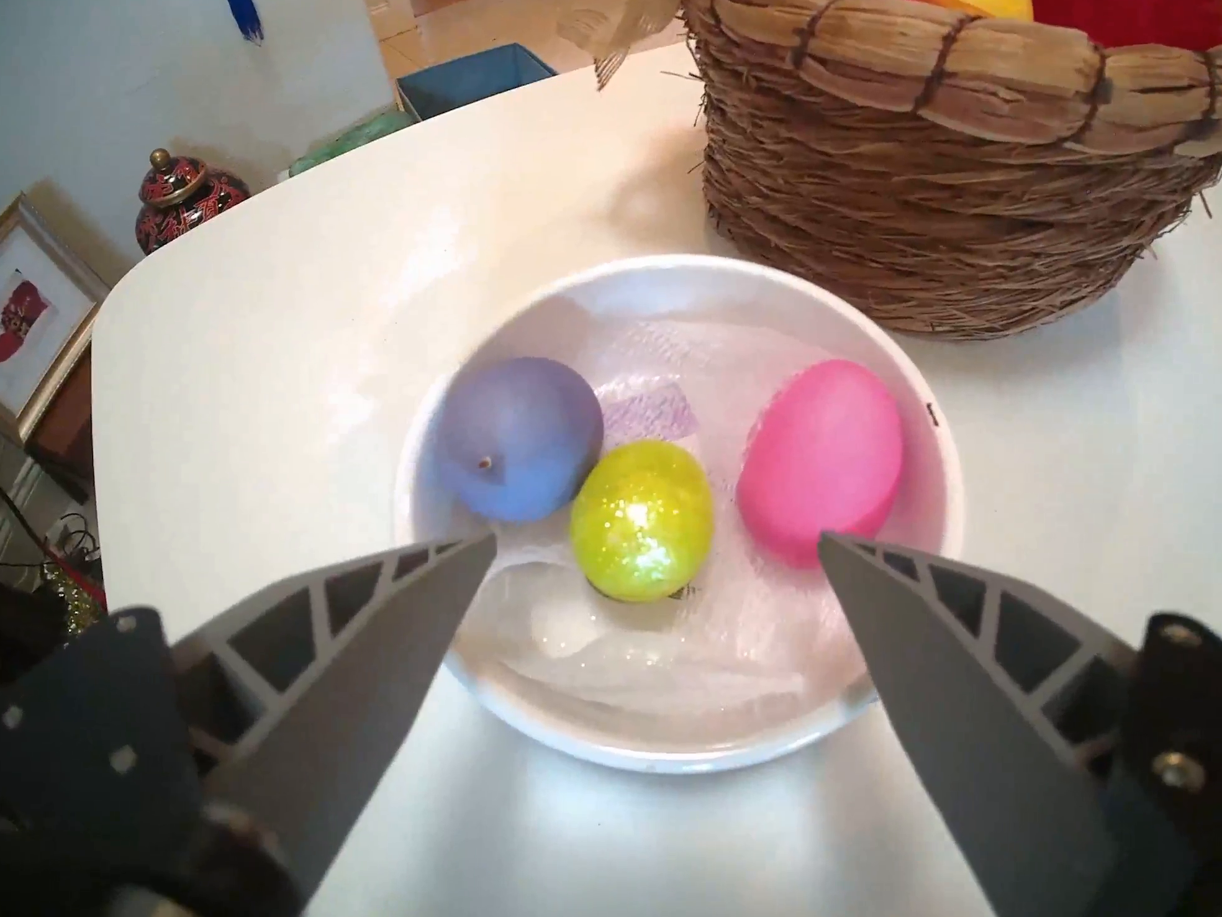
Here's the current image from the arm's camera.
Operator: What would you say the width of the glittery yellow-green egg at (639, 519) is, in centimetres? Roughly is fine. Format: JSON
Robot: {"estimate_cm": 3}
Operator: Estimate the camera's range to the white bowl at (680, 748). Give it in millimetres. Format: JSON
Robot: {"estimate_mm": 107}
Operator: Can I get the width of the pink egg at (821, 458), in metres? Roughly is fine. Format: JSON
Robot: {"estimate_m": 0.04}
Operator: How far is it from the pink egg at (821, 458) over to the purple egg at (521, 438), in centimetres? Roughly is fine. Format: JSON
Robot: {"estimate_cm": 7}
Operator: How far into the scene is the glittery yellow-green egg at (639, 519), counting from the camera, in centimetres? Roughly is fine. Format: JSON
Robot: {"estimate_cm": 14}
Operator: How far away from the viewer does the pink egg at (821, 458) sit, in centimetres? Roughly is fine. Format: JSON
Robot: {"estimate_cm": 14}
